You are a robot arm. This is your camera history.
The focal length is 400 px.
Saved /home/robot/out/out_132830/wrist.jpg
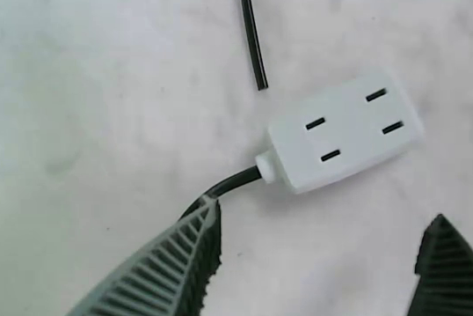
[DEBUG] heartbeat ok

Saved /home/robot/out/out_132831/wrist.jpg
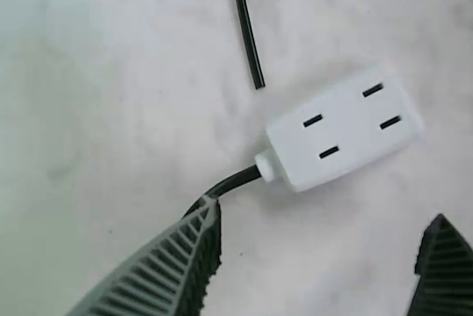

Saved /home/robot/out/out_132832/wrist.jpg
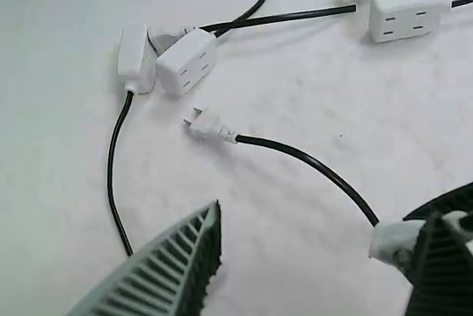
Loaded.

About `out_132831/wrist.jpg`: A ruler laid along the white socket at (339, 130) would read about 46mm.
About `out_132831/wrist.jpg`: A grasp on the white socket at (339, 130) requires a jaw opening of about 27mm.
